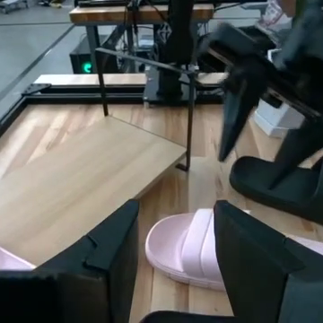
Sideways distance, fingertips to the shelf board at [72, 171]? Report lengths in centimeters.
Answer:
left by 14.7
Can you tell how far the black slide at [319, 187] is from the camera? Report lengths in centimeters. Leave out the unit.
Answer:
40.6
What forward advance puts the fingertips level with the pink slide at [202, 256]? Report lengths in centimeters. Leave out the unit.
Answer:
18.3
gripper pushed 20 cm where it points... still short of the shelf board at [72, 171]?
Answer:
Yep
